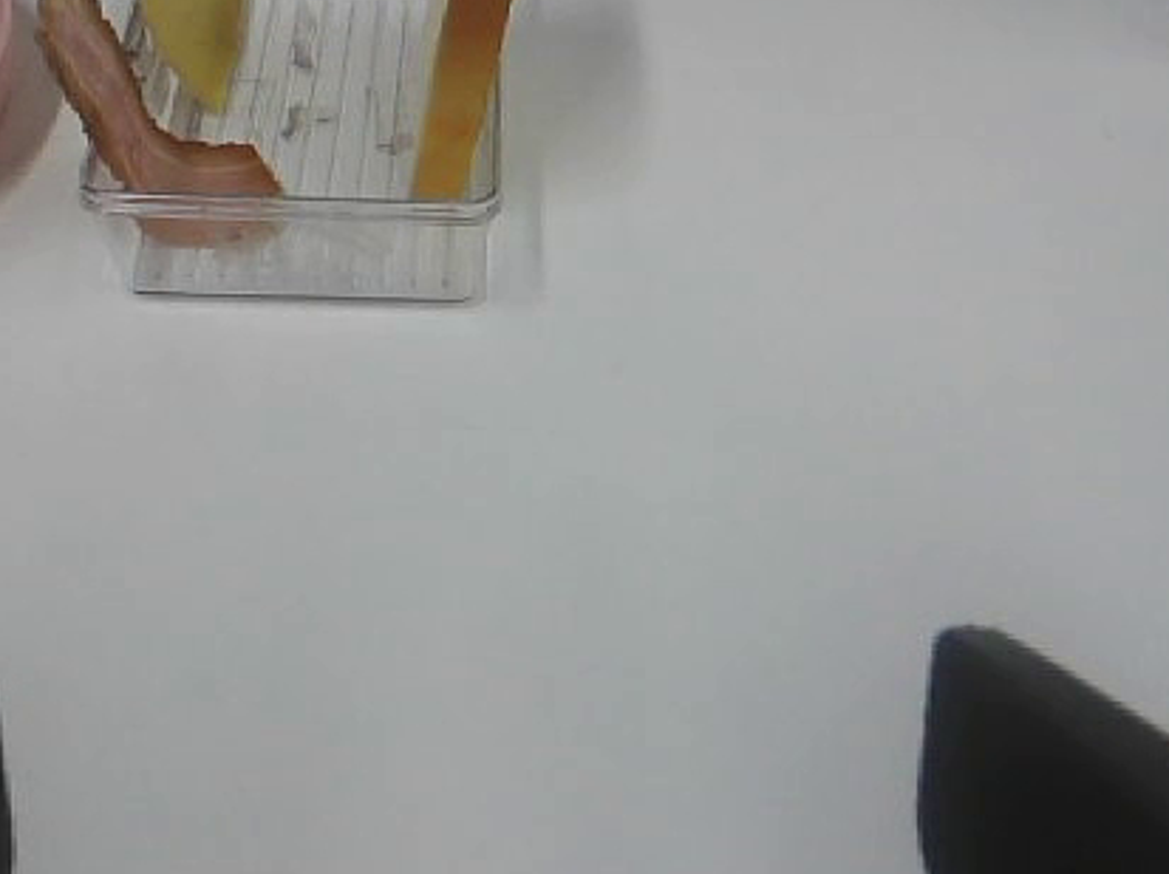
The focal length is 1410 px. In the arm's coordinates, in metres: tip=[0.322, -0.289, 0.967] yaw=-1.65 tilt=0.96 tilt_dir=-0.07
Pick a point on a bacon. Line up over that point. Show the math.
Bacon: pixel (148, 159)
Where the gripper would land: below the image
Gap right in the image ≈ -0.090 m
Gap up in the image ≈ 0.275 m
Image right, in the arm's axes = (cos(yaw), sin(yaw)) = (cos(-1.65), sin(-1.65)) = (-0.079, -0.997)
Image up, in the arm's axes = (-sin(yaw), cos(yaw)) = (0.997, -0.079)
Move = gap right × image right + gap up × image up = -0.090 × (-0.079, -0.997) + 0.275 × (0.997, -0.079) = (0.281, 0.068) m
Goal = tip + move = (0.322, -0.289) + (0.281, 0.068) = (0.603, -0.221) m
Distance to move = √(0.281² + 0.068²) = 0.289 m
Lined up before the move (within 0.02 m)? 0.289 ≥ 0.02, so no
